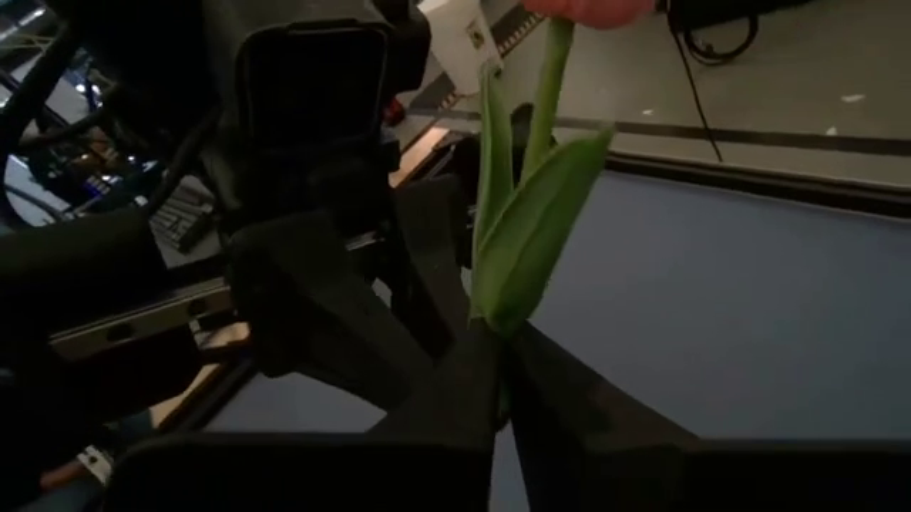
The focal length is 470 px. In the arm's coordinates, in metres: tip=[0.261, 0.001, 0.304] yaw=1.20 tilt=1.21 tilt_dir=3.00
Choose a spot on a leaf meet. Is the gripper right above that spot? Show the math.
Leaf meet: at (496, 320)
Spot straight below the gripper: (504, 337)
Error right in the image ≈ 0.004 m
Error up in the image ≈ -0.004 m
Image right, in the arm's axes = (cos(yaw), sin(yaw)) = (cos(1.20), sin(1.20)) = (0.362, 0.932)
Image up, in the arm's axes = (-sin(yaw), cos(yaw)) = (-0.932, 0.362)
Move = error right × image right + error up × image up = 0.004 × (0.362, 0.932) + (-0.004) × (-0.932, 0.362) = (0.005, 0.002) m
New position = tip + move = (0.261, 0.001) + (0.005, 0.002) = (0.266, 0.003) m
Length of the move = √(0.005² + 0.002²) = 0.005 m
Lined up (within 0.02 m)? 0.005 < 0.02, so yes
